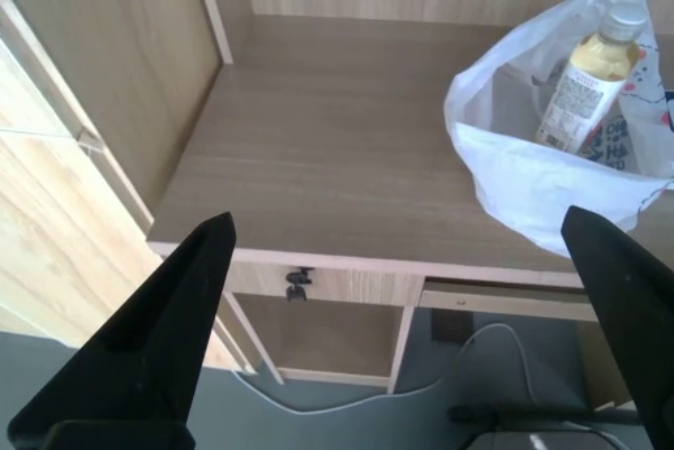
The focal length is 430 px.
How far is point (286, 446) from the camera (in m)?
1.025
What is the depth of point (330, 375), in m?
1.025
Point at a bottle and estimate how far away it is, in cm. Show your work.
Position in the image: (605, 56)
Endpoints: (568, 62), (619, 92)
Size in the image = √((619 − 568)² + (92 − 62)²) = 59 px
True size ≈ 6.2 cm
Distance from the camera = focal length × true size ÷ size in the image = 430 × 6.2 ÷ 59 = 45.2 cm
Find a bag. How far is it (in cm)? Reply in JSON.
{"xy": [535, 180], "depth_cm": 42.2}
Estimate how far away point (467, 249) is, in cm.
47.6
